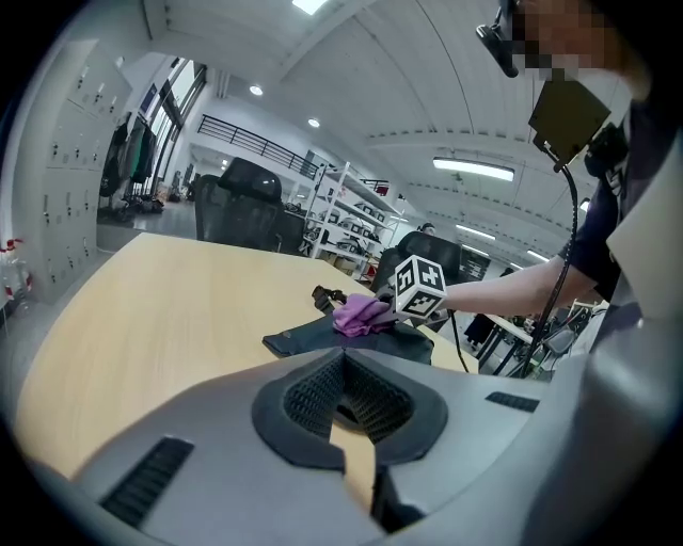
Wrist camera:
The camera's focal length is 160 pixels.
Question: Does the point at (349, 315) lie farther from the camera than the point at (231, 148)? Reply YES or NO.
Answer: NO

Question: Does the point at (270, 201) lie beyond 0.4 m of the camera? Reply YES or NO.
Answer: YES

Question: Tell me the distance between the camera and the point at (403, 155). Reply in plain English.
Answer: The depth is 2.714 m.

